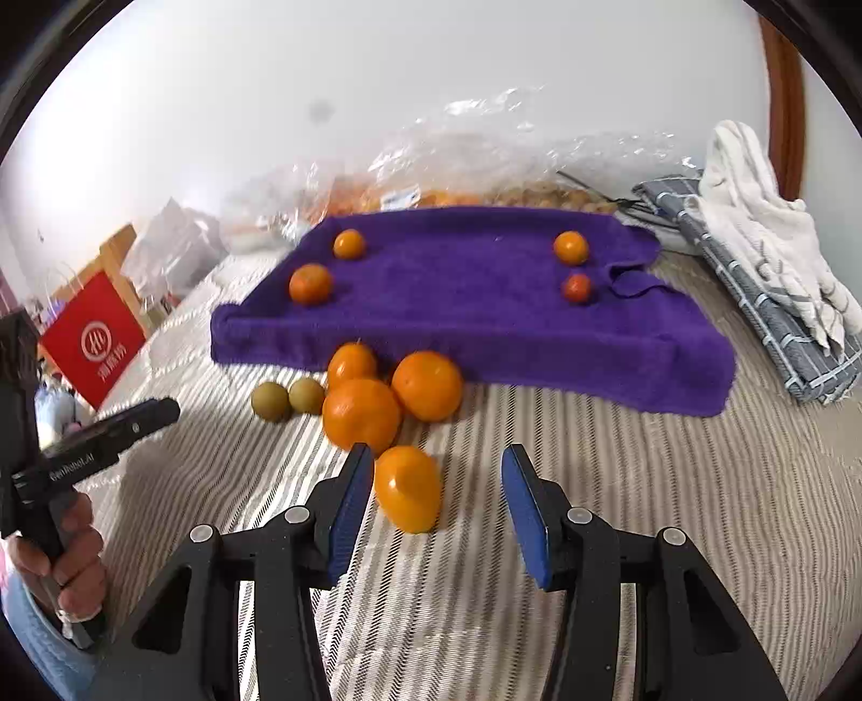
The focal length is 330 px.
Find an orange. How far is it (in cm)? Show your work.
Location: (426, 380)
Edges: (403, 359), (454, 411)
Span in pixels = √((454 − 403)² + (411 − 359)²) = 73 px
Real span ≈ 3.9 cm
Depth = focal length × real span / span in pixels = 330 × 3.9 / 73 = 17.6 cm
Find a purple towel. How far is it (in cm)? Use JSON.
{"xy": [465, 283], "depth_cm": 27.7}
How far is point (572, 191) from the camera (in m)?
0.352
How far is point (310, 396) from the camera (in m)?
0.194
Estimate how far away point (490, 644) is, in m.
0.101
